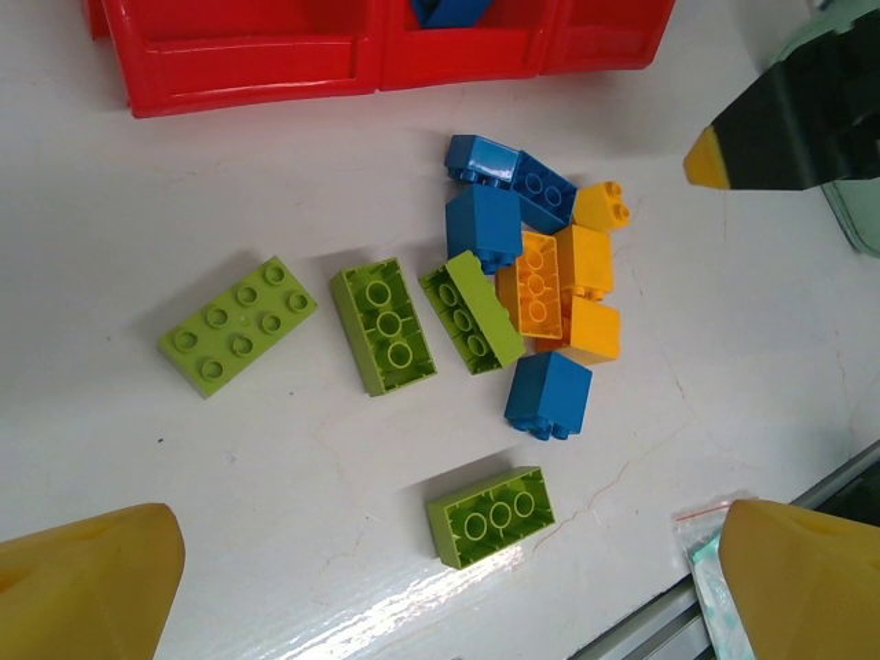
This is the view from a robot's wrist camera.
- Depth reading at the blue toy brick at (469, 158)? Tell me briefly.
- 0.301 m, roughly.
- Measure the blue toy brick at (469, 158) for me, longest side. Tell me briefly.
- About 0.039 m.
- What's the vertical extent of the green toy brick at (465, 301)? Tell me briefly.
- I'd say 0.032 m.
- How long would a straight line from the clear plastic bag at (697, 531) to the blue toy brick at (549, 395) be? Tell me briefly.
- They're about 0.177 m apart.
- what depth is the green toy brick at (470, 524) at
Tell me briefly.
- Roughly 0.276 m from the viewpoint.
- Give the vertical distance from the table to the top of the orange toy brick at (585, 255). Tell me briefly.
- It reaches 0.032 m.
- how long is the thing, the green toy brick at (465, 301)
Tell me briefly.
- Looks like 0.062 m.
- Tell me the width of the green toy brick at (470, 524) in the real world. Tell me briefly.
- 0.035 m or so.
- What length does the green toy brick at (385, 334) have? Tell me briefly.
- About 0.062 m, I think.
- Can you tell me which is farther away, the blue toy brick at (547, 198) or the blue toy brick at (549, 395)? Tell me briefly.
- That's the blue toy brick at (547, 198).
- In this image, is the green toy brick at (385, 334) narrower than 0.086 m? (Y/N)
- Y.
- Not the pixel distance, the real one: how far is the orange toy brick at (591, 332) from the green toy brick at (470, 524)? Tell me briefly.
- It comes to 0.130 m.
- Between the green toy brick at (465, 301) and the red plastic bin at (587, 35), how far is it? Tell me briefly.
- Roughly 0.210 m in a straight line.
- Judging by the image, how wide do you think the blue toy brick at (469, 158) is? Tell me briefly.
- It measures about 0.024 m.
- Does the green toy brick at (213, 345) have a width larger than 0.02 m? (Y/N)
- Y.
